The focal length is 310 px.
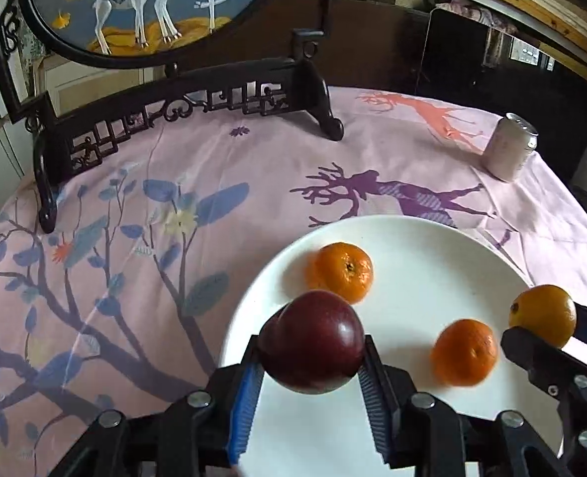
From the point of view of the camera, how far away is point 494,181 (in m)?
0.35

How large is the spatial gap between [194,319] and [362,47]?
1009 millimetres

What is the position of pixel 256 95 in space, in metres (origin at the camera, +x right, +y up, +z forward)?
(-0.049, 0.189, 0.371)

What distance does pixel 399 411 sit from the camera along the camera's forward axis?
7.0cm

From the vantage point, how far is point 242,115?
16.05 inches

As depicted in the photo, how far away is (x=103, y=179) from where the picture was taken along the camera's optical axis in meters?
0.31

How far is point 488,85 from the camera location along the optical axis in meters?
1.77

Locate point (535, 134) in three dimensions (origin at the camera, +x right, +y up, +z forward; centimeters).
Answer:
(32.2, 15.1, 30.0)

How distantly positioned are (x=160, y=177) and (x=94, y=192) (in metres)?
0.09

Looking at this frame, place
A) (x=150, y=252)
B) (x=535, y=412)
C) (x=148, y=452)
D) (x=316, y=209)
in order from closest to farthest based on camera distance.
(x=148, y=452) < (x=535, y=412) < (x=150, y=252) < (x=316, y=209)

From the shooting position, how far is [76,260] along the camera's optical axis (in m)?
0.24

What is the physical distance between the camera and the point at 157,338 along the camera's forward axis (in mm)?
197

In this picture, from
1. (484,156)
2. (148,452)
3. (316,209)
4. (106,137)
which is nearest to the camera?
(148,452)

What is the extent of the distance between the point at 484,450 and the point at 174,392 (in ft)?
0.59

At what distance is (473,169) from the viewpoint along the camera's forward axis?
1.185 feet

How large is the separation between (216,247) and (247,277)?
1.61 inches

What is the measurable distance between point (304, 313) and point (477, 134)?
0.51 m

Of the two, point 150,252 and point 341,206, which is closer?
point 150,252

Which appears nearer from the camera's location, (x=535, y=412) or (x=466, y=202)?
(x=535, y=412)

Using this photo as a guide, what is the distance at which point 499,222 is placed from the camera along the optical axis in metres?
0.29

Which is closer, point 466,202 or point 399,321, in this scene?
point 399,321

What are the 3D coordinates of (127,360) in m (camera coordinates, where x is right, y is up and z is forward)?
(-0.121, -0.085, 0.184)

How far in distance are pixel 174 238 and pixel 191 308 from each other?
71 mm
